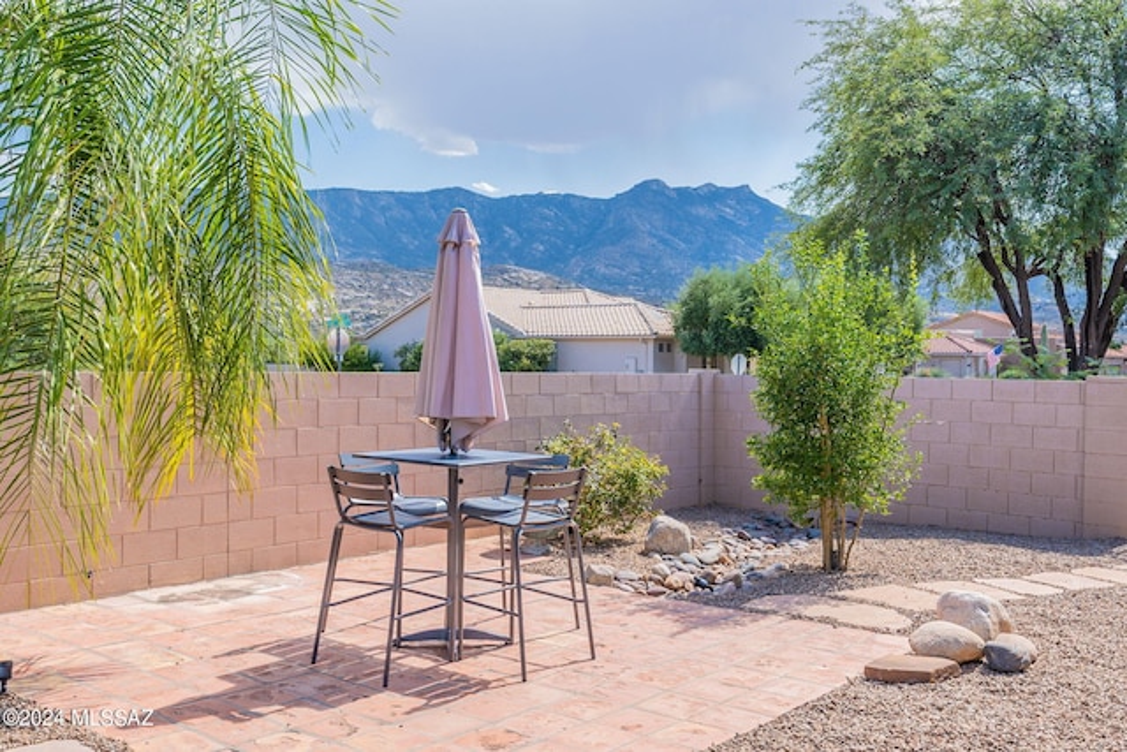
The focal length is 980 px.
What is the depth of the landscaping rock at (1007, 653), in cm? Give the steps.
Edge pixels: (983, 653), (1037, 653)
Actual size ≈ 24.3 cm
Size in pixels = 1037 - 983 = 54 px
Depth = focal length × actual size / size in pixels = 980 × 24.3 / 54 = 441.0 cm
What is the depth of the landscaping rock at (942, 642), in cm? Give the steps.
Edge pixels: (909, 635), (984, 649)
Actual size ≈ 34.8 cm
Size in pixels = √((984 - 909)² + (649 - 635)²) = 76 px
Depth = focal length × actual size / size in pixels = 980 × 34.8 / 76 = 448.7 cm
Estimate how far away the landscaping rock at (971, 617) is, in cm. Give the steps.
Edge pixels: (939, 596), (1013, 631)
Actual size ≈ 40.7 cm
Size in pixels = √((1013 - 939)² + (631 - 596)²) = 82 px
Depth = focal length × actual size / size in pixels = 980 × 40.7 / 82 = 486.4 cm
